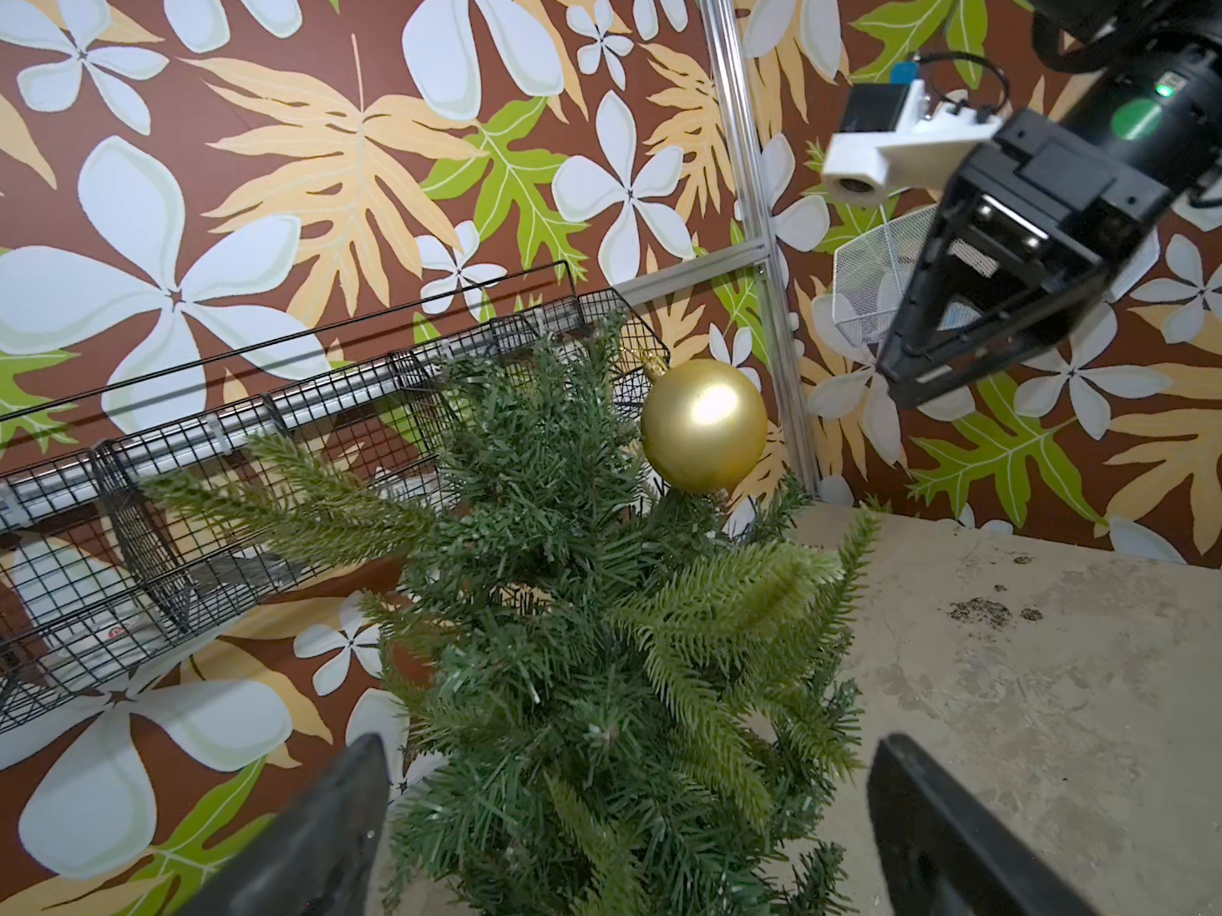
Estimate the shiny gold ornament's real width, not how big it looks in the image.
0.055 m

